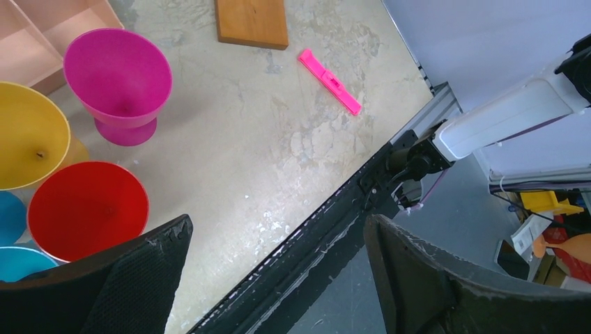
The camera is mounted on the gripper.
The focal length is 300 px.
When adding a border on one side to centre the magenta cup near (118,72), which side gets the border, right or left? left
Measuring the magenta cup near (118,72)'s sideways offset from the gripper along the camera's left-to-right axis, is it negative or positive? negative
When the gripper slides sideways to push the yellow cup near (42,149), which side of the gripper leads, right or left, from the camera's view? left
